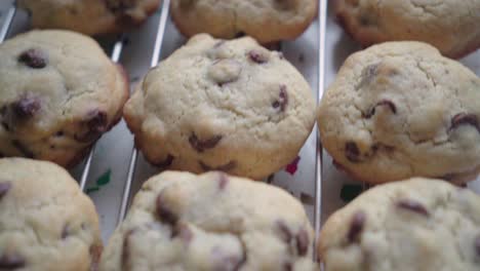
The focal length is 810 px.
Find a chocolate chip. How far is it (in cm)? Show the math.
Pixel: (218, 167)
Edges: (200, 166), (236, 165)
Apparent size = √((236 − 200)² + (166 − 165)²) = 36 px
True size ≈ 1.2 cm
Depth = focal length × true size ÷ apparent size = 810 × 1.2 ÷ 36 = 27.0 cm
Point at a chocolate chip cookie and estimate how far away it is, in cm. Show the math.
Pixel: (223, 110)
Edges: (124, 110), (313, 108)
Apparent size = √((313 − 124)² + (110 − 108)²) = 189 px
True size ≈ 6.4 cm
Depth = focal length × true size ÷ apparent size = 810 × 6.4 ÷ 189 = 27.4 cm
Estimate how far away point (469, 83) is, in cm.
27.2
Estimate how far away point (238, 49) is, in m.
0.290
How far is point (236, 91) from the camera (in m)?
0.276
